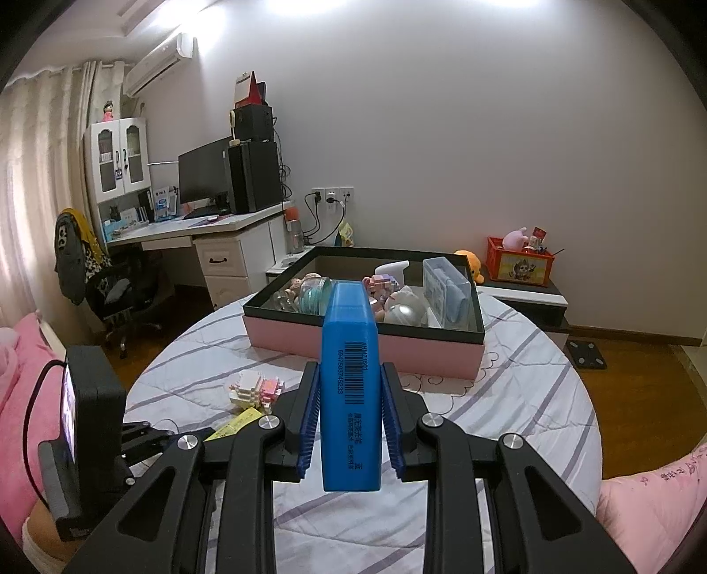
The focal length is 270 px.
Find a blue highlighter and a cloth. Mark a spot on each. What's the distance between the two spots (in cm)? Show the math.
Blue highlighter: at (349, 371), depth ≈ 10.7 cm
Cloth: at (526, 389), depth ≈ 23.1 cm
Offset across the image ≈ 19.8 cm
Depth offset = 23.1 - 10.7 = 12.4 cm
Distance = √(offset across the image² + depth offset²) = √(19.8² + 12.4²) = 23.4 cm
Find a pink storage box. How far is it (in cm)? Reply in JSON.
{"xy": [416, 349], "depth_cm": 26.6}
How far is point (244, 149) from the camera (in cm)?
109.1
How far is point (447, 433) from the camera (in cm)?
7.0
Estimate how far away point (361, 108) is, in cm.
113.8
